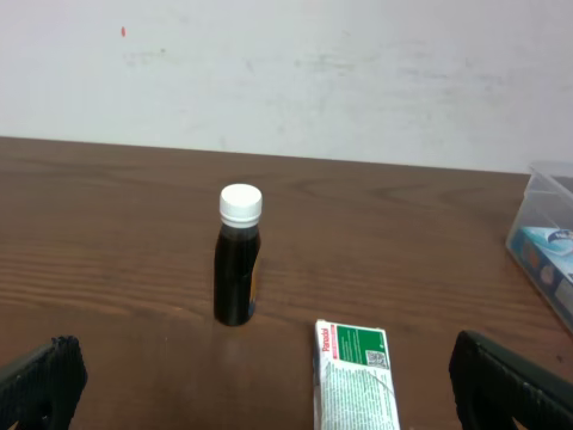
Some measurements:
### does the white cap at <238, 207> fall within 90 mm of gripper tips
No.

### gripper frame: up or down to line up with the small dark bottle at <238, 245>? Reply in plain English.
Go down.

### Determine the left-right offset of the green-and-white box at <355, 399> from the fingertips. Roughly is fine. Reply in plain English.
Close to 59 mm right.

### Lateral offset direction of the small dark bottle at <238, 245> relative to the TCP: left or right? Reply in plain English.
Left.

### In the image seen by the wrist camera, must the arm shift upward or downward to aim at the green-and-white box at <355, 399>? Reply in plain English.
Direction: down.

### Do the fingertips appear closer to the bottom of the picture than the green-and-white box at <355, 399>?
No.

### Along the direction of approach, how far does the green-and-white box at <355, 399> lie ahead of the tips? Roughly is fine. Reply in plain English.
That'd be 90 mm.

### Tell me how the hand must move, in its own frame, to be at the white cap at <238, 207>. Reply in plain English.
Move 14 mm left, 40 mm down and 171 mm forward.

